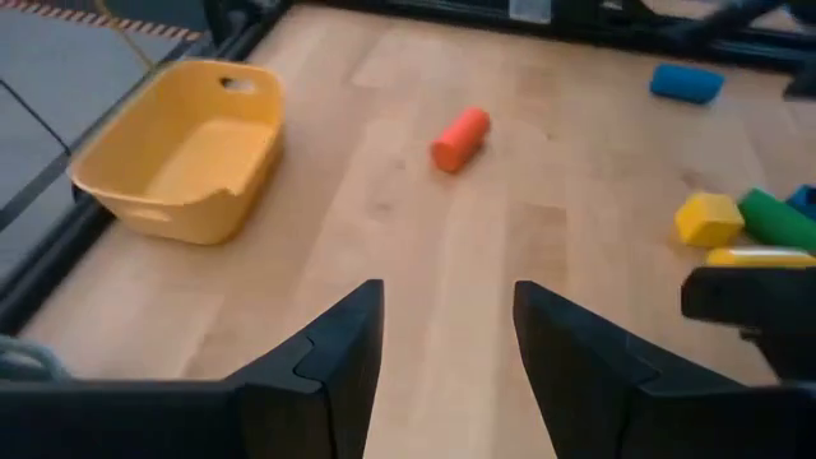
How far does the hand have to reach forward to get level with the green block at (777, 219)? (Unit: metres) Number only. 0.204
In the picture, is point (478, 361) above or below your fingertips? below
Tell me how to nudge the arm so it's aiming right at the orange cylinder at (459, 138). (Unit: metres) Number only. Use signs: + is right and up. 0.030, 0.012
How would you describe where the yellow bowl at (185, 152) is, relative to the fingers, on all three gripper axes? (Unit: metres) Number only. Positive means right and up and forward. -0.208, 0.000, 0.263
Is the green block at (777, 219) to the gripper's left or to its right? right
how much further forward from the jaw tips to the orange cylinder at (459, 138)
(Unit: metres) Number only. 0.261
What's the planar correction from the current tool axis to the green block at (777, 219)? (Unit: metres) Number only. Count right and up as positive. 0.271, -0.042
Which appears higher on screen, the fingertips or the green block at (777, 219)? the green block at (777, 219)
